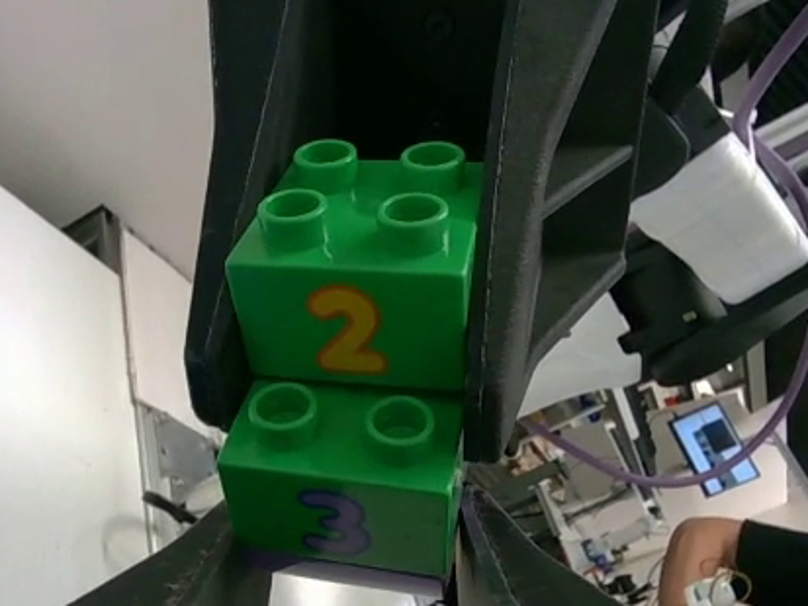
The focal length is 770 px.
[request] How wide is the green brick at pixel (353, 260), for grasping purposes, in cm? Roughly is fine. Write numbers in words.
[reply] three centimetres
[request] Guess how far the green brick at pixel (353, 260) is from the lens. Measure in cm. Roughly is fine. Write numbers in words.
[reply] nine centimetres
